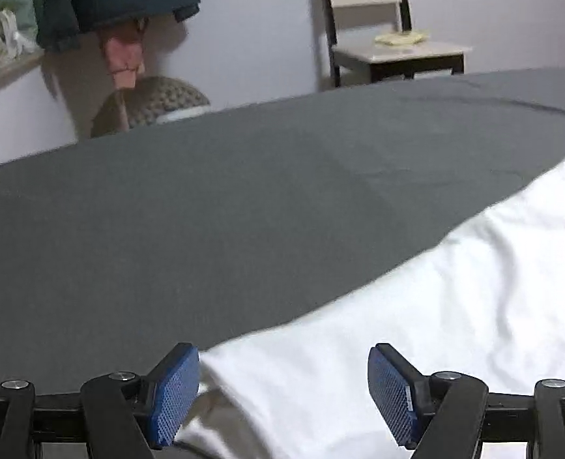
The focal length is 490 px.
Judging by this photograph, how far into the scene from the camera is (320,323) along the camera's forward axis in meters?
0.29

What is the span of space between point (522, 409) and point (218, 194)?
16.43 inches

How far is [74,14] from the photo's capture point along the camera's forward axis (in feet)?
4.32

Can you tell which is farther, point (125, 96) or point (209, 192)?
point (125, 96)

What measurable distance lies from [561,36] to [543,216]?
2.39 metres

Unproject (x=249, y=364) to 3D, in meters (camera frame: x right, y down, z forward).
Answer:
(-0.018, 0.075, 0.260)

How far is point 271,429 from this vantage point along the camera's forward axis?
0.708 ft

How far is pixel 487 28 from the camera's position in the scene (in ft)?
6.62

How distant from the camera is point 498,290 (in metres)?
0.29

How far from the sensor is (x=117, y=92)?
169.3cm

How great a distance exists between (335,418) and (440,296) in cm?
11.7

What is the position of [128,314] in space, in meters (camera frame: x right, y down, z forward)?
(-0.107, 0.059, 0.323)

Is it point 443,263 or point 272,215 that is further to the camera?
point 272,215

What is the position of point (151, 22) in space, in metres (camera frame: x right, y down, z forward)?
(-0.518, -0.821, 1.748)

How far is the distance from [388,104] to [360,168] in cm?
25.0

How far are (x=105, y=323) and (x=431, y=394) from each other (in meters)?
0.26

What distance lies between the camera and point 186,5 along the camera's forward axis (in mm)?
1494

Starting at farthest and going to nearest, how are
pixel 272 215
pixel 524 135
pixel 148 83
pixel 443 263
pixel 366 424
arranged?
pixel 148 83
pixel 524 135
pixel 272 215
pixel 443 263
pixel 366 424

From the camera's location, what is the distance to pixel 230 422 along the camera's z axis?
228 mm

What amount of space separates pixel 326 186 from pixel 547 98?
461 millimetres

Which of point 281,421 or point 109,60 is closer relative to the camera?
point 281,421

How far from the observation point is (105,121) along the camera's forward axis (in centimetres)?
174.8

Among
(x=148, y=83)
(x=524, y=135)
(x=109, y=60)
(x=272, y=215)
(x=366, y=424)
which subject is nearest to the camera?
(x=366, y=424)
